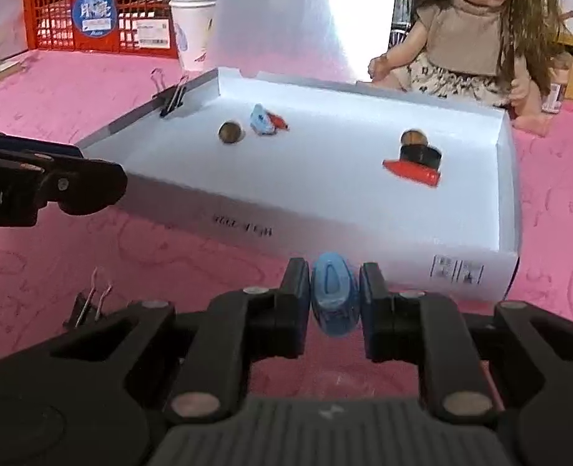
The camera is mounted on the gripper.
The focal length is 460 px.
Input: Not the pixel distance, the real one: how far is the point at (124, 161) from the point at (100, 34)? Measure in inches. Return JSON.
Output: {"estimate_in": 17.6}
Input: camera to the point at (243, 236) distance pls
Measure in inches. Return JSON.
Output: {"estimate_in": 10.8}
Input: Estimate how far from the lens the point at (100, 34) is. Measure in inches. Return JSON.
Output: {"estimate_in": 26.5}
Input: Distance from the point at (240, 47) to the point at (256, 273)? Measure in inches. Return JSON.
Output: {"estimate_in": 14.8}
